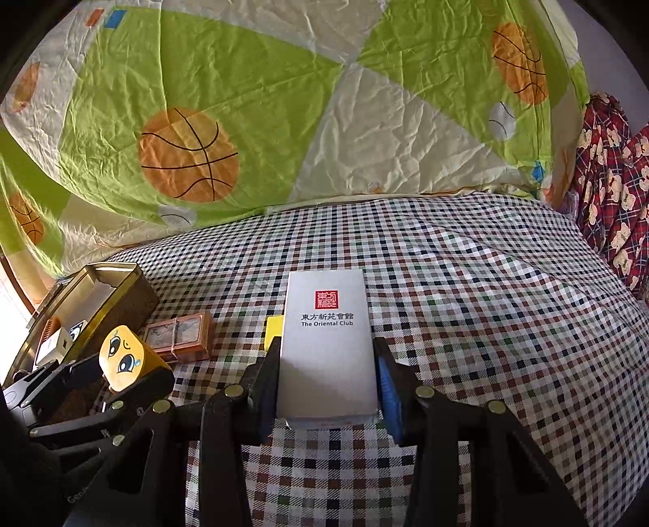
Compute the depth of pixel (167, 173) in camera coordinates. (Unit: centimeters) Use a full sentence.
Looking through the camera, pixel (167, 173) is about 28.2 centimeters away.
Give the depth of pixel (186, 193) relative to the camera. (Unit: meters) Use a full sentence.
The distance between the lens and pixel (186, 193) is 0.312 meters.
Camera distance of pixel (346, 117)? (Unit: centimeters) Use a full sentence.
The depth of pixel (346, 117) is 27.3 centimeters.
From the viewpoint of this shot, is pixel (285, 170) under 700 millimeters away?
yep
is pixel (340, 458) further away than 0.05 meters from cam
yep
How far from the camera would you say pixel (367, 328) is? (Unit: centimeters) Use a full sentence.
From where the picture was taken, pixel (367, 328) is about 10.9 centimeters away.
